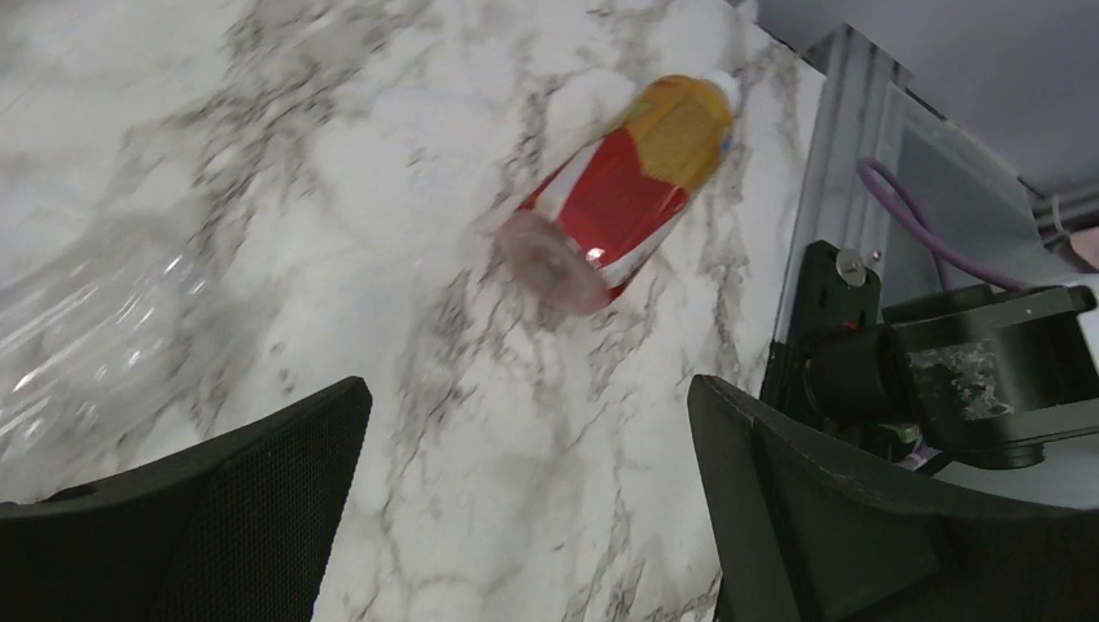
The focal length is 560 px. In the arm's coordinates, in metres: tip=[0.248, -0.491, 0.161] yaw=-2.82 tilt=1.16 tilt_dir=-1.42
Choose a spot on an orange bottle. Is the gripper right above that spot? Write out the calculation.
Orange bottle: at (582, 233)
Where the gripper would land: (426, 423)
Error right in the picture ≈ 0.053 m
Error up in the picture ≈ 0.083 m
Picture right, in the arm's axes = (cos(yaw), sin(yaw)) = (cos(-2.82), sin(-2.82)) = (-0.949, -0.316)
Picture up, in the arm's axes = (-sin(yaw), cos(yaw)) = (0.316, -0.949)
Move = error right × picture right + error up × picture up = 0.053 × (-0.949, -0.316) + 0.083 × (0.316, -0.949) = (-0.024, -0.096) m
New position = tip + move = (0.248, -0.491) + (-0.024, -0.096) = (0.224, -0.587) m
Distance to move = √((-0.024)² + (-0.096)²) = 0.099 m
Lined up (within 0.02 m)? 0.099 ≥ 0.02, so no
